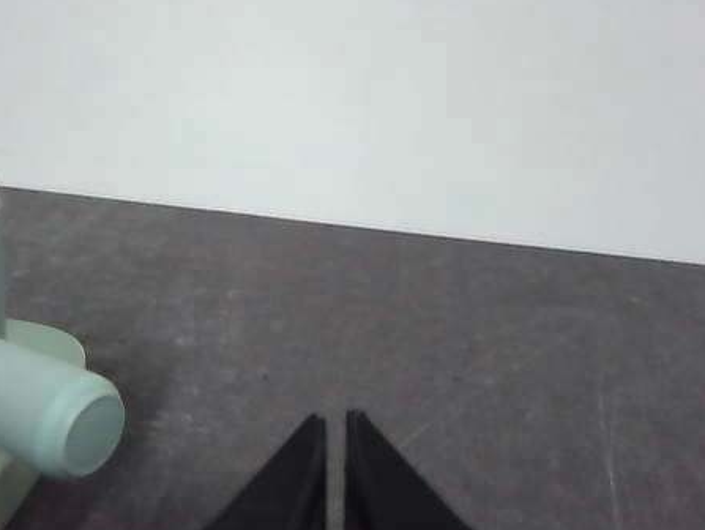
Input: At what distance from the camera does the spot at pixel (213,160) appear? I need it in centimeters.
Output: 72.9cm
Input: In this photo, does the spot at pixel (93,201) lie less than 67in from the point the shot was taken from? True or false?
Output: true
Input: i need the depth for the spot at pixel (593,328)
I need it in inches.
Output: 22.6in
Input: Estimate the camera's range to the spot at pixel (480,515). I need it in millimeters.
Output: 356mm
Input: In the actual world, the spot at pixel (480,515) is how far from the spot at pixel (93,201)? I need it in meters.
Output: 0.542m
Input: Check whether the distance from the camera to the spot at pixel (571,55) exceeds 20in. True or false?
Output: true
